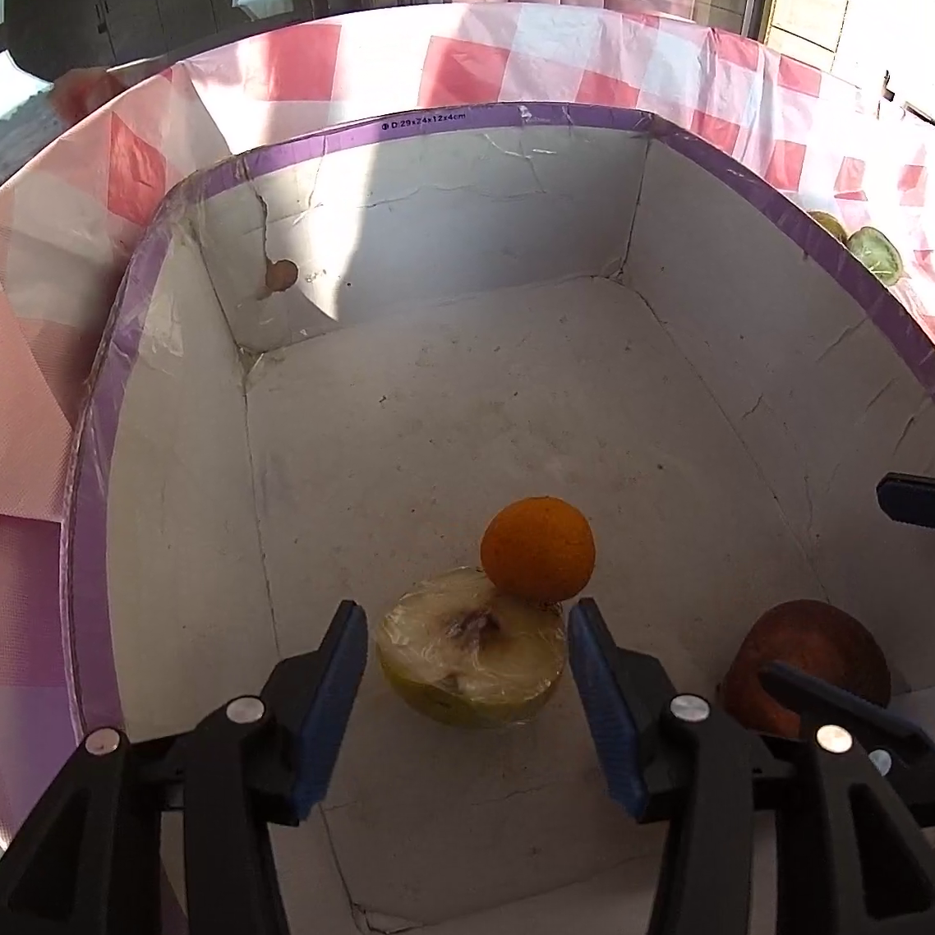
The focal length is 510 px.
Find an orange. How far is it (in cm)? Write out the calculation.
Position in the image: (536, 549)
Edges: (486, 527), (593, 570)
Apparent size = sqrt((593 - 486)^2 + (570 - 527)^2) = 115 px
Physical size ≈ 3.6 cm
Depth = focal length * physical size / apparent size = 510 * 3.6 / 115 = 16.0 cm
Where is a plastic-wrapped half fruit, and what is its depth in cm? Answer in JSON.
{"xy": [472, 665], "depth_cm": 14.5}
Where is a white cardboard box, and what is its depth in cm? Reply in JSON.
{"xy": [437, 126], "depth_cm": 19.4}
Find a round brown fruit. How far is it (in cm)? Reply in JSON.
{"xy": [808, 656], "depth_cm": 13.2}
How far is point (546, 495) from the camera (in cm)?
22.1
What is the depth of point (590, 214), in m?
0.25
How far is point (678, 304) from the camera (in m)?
0.25
